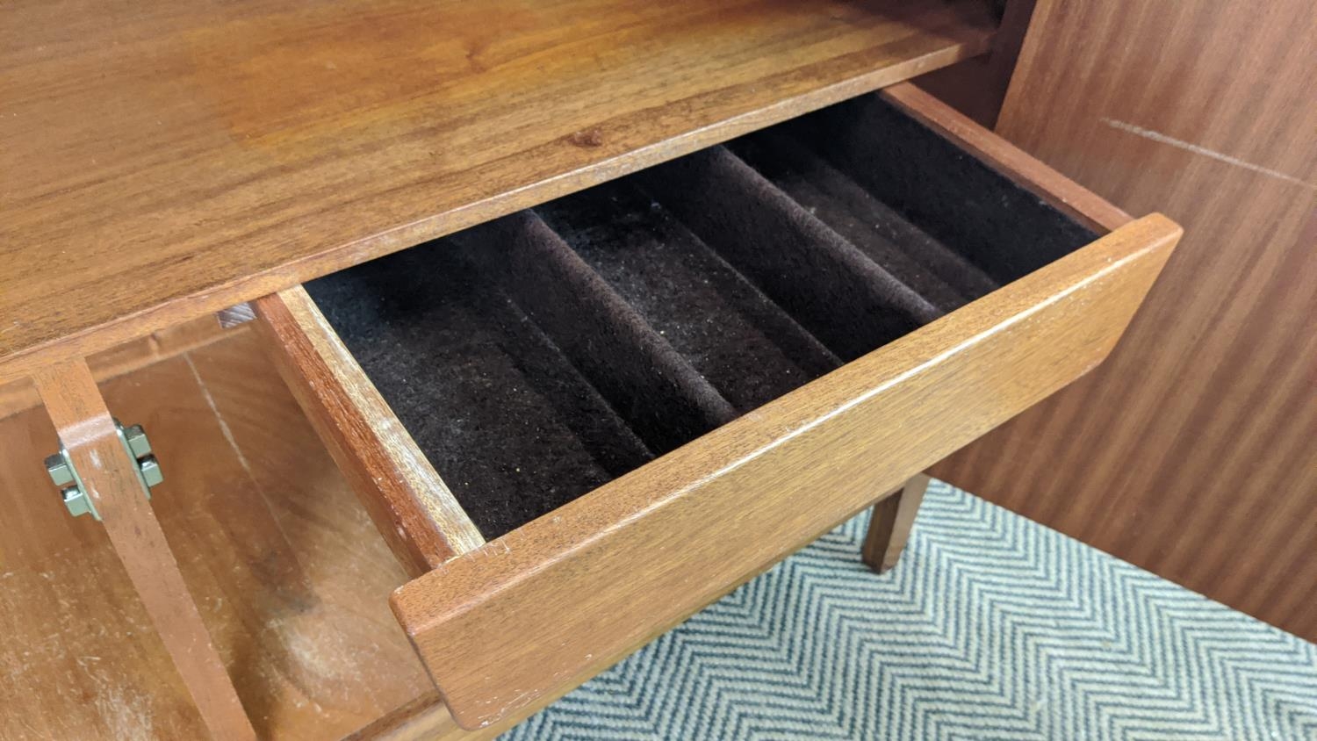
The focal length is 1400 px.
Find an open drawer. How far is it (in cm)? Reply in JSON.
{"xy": [692, 374], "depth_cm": 67.3}
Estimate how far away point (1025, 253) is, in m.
0.78
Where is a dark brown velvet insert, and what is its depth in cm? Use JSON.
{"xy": [676, 302], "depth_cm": 81.6}
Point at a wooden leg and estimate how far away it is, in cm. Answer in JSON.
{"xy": [892, 524], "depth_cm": 103.8}
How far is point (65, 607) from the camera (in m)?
0.82
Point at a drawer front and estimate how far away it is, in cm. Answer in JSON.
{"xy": [724, 474], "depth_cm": 59.4}
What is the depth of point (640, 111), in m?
0.73
